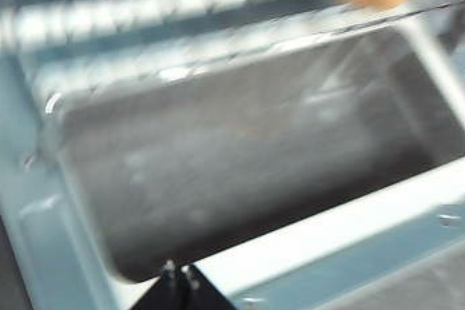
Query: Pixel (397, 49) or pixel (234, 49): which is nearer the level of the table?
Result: Pixel (397, 49).
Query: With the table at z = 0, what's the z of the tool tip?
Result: 0.170 metres.
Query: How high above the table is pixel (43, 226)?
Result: 0.038 metres.
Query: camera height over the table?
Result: 0.289 metres.
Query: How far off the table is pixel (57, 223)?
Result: 0.038 metres.
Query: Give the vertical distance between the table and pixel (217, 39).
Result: 0.040 metres.
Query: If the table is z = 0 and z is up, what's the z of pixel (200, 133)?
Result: 0.000 metres.
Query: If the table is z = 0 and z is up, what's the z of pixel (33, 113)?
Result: 0.036 metres.
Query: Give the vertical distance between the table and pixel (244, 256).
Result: 0.038 metres.
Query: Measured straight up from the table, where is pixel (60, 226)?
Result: 0.038 metres.
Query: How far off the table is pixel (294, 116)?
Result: 0.000 metres.
